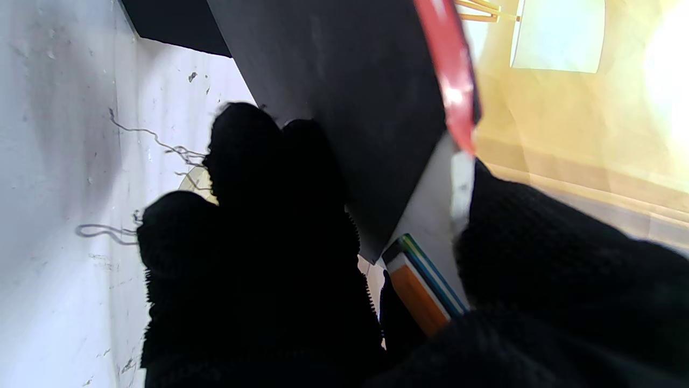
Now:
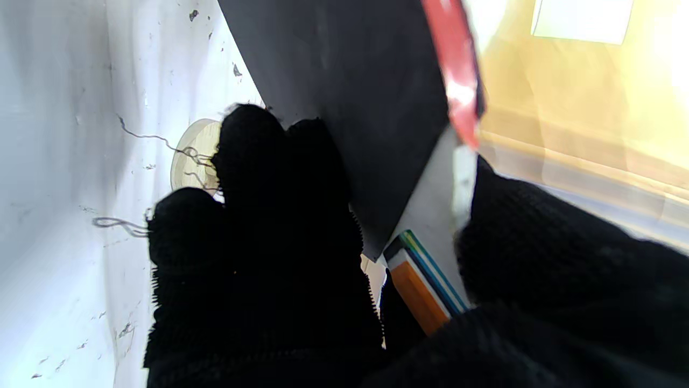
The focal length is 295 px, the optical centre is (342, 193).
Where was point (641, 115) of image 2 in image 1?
[620, 138]
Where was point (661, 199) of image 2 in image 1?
[647, 218]
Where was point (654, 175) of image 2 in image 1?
[638, 196]
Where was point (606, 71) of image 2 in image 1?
[584, 99]
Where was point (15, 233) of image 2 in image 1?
[33, 283]
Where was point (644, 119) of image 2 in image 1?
[623, 142]
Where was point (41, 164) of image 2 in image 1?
[57, 221]
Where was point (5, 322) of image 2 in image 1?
[21, 363]
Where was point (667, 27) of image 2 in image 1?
[639, 55]
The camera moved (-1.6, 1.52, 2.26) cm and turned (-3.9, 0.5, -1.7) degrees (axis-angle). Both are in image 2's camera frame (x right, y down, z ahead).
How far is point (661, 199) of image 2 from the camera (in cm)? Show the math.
Match in image 1: (647, 218)
Lens distortion: too large to triangulate
Depth by eye ~ 48.8 cm
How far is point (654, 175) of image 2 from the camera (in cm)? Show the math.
Match in image 1: (638, 196)
Lens distortion: too large to triangulate
Depth by eye ~ 49.3 cm
